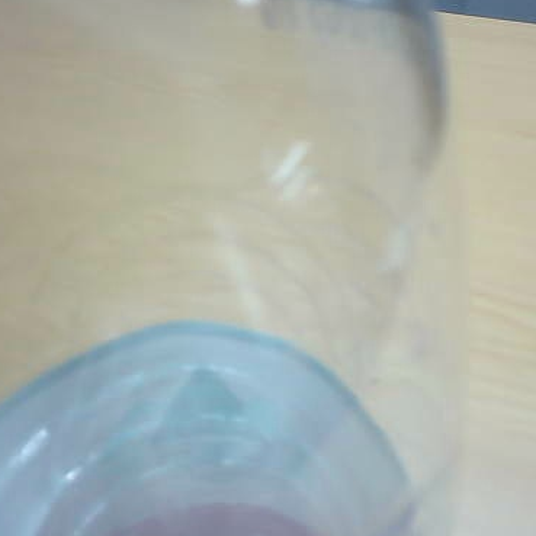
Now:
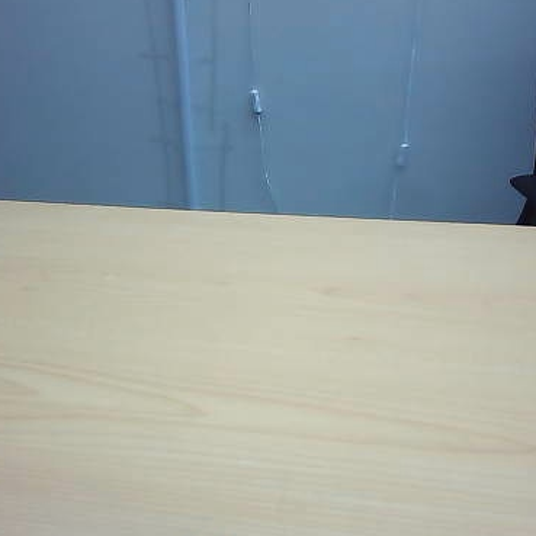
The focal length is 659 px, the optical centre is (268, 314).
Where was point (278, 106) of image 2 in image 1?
out of view
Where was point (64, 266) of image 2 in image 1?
[310, 97]
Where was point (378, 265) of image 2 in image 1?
out of view
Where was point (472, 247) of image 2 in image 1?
out of view
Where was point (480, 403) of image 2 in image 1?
out of view
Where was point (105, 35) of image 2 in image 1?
out of view
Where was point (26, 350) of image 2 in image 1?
[298, 227]
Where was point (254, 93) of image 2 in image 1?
out of view
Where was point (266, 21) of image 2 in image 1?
out of view
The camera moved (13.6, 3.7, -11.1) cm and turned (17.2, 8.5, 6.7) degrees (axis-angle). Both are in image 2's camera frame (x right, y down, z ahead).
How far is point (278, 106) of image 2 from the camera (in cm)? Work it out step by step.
Match in image 1: out of view, so can't triangulate
Depth by eye ≈ 181.5 cm
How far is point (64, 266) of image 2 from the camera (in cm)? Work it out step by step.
Match in image 1: (310, 97)
Lens distortion: small
Without the rotation = (310, 97) rotated by (-17.2, -8.5, -6.7) degrees = (199, 304)
Shift in x = 199 - 64 = 135 px
Pixels from centre = 199 - 268 = -69 px
Depth = (focal length · move right - pixels from centre · move ahead) / shift = (659 · 13.6 - (-69) · (-11.1)) / 135 = (8962.4 - 765.9) / 135 = 8196.5 / 135 = 60.7 cm
